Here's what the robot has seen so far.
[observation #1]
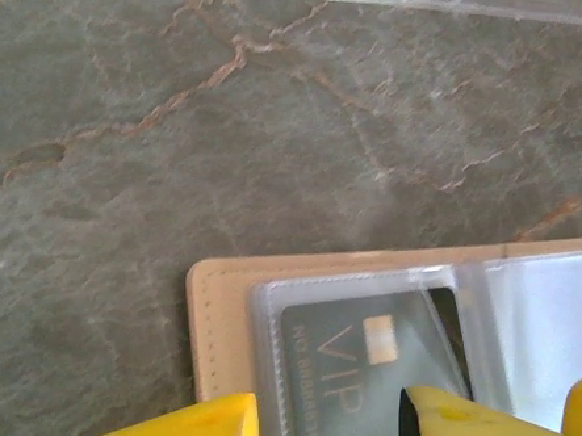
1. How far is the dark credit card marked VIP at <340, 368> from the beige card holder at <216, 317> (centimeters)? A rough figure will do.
3
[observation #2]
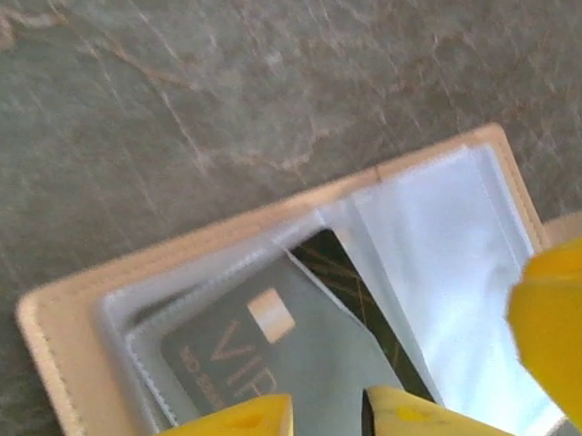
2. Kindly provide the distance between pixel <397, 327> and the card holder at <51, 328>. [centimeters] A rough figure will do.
9
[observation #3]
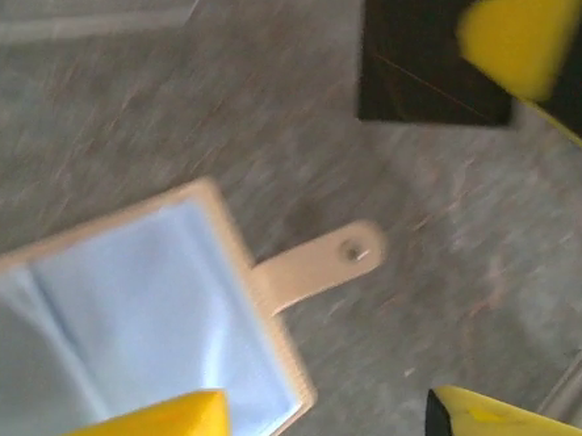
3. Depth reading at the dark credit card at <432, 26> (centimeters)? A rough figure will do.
17
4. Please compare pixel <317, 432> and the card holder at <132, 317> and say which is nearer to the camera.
card holder at <132, 317>
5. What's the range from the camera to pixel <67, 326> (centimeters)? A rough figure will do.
17
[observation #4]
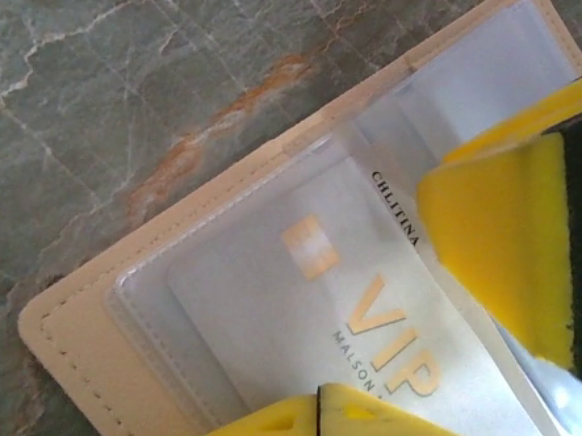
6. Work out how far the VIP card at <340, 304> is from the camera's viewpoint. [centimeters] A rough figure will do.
10
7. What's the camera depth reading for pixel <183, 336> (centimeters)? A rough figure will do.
9
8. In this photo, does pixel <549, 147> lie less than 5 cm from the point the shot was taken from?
No
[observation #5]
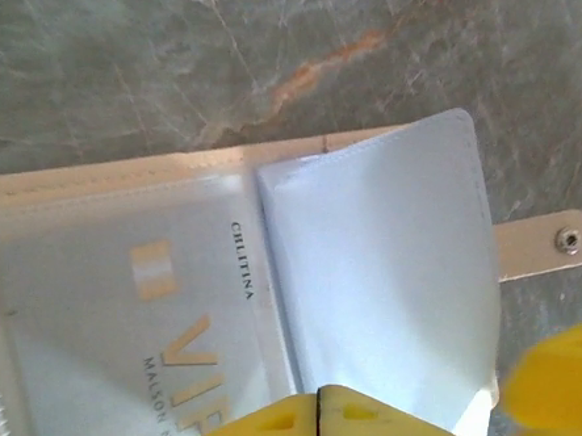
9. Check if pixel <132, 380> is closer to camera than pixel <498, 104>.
Yes
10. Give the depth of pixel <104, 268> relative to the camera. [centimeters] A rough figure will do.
10
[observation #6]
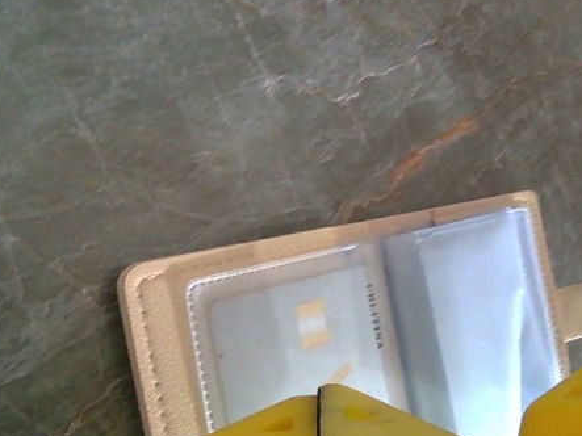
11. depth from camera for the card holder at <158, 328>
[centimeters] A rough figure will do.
11
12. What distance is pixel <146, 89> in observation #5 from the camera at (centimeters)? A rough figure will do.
12
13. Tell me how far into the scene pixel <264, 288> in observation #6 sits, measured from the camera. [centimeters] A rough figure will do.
12
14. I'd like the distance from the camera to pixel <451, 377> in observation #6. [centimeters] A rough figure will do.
16
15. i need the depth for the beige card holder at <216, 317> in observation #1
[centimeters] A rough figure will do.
12
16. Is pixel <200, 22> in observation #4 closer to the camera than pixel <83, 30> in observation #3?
Yes
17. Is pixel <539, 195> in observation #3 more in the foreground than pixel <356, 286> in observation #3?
No
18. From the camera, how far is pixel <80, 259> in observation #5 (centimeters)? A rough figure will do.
10
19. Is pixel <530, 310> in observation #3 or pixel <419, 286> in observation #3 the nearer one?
pixel <419, 286> in observation #3
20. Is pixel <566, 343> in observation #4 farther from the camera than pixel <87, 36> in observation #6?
No
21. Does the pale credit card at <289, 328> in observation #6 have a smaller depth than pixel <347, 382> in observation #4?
No
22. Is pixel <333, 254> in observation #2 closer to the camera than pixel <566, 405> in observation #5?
No
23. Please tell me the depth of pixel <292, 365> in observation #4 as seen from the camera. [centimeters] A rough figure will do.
10
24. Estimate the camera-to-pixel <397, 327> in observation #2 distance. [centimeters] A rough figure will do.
14
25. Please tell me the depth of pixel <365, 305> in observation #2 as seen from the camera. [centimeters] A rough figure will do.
14
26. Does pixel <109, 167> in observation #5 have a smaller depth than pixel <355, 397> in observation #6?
No
